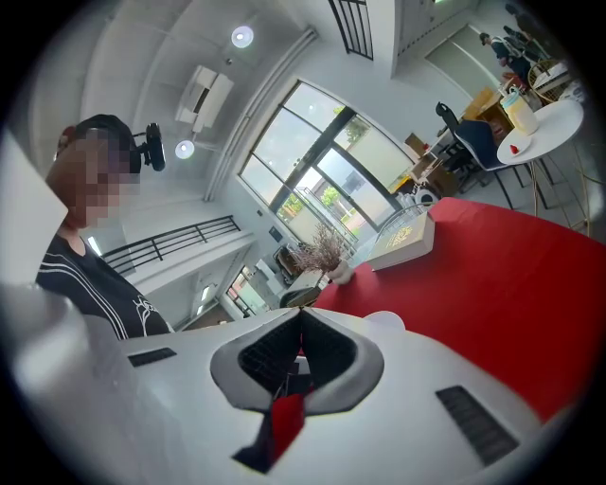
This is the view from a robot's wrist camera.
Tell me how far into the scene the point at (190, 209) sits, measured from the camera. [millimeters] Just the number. 3923
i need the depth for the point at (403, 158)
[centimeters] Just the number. 265.2
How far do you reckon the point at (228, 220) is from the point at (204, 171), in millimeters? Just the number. 2175
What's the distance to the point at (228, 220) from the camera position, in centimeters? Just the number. 476.4
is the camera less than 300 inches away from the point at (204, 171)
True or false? true
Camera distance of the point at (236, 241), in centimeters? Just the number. 422.5
